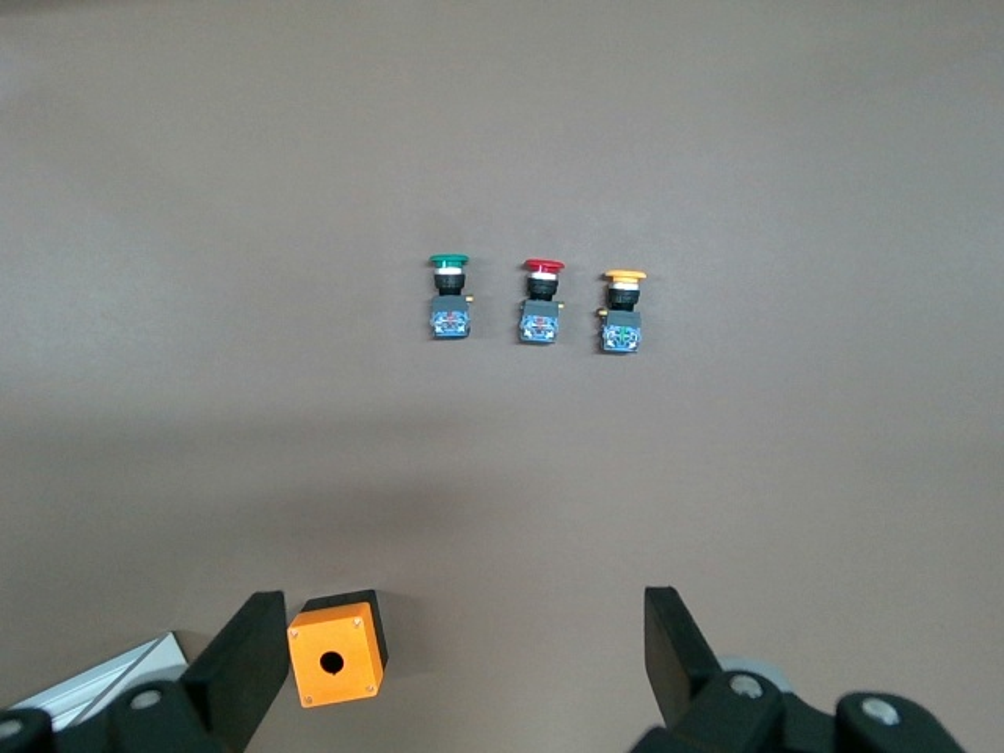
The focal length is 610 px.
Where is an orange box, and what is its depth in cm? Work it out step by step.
Position in the image: (336, 636)
Endpoints: (328, 596), (346, 700)
Size in the image = √((346 − 328)² + (700 − 596)²) = 106 px
Physical size ≈ 9.7 cm
Distance from the camera = focal length × physical size ÷ size in the image = 610 × 9.7 ÷ 106 = 55.8 cm
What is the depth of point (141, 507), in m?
0.603
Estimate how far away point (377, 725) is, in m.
0.624
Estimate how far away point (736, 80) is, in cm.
58.1
